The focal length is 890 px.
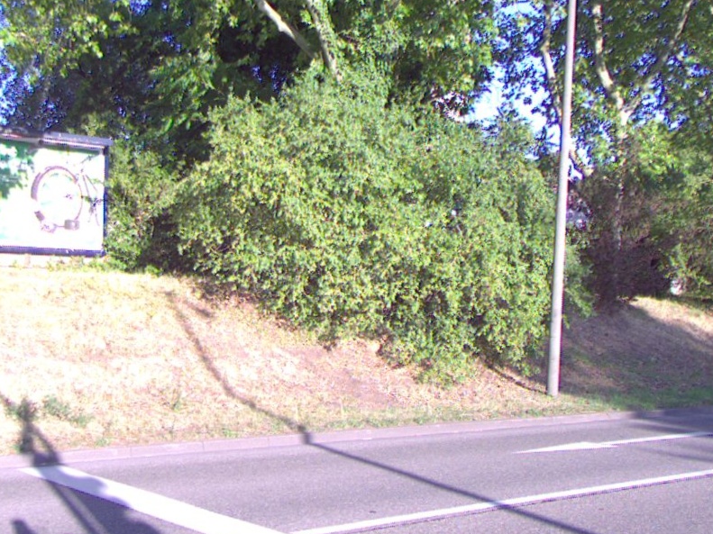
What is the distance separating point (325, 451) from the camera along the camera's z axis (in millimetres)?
10417

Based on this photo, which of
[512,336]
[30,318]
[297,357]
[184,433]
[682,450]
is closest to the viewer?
[184,433]

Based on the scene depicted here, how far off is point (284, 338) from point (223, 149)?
3.68 m

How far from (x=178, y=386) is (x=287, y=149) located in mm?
5524

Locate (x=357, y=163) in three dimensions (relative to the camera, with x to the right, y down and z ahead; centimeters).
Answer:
(-3, -184, 1715)

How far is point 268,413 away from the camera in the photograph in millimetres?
12264

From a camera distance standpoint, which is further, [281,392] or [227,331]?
[227,331]

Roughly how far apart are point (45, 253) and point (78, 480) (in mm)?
14404

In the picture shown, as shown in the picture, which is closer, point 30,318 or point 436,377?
point 30,318

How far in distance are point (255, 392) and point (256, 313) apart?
3.93 meters

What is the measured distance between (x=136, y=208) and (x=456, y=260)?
917 centimetres

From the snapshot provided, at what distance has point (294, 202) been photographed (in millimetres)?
16657

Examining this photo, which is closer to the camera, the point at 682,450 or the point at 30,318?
the point at 682,450

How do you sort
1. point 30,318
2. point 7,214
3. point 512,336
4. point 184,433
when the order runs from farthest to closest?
point 7,214
point 512,336
point 30,318
point 184,433

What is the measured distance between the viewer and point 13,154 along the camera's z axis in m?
20.4

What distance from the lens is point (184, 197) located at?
20.0m

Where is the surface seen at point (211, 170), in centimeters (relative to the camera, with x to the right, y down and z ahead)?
(-335, -214, 2053)

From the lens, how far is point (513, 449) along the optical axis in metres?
11.3

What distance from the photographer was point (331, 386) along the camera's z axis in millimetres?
15685

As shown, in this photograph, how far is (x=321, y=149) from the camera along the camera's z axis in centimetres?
1653

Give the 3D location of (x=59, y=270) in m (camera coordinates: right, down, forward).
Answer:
(-5.91, 0.04, 17.23)

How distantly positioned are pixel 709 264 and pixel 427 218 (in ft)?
71.3

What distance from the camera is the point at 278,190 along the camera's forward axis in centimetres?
1641
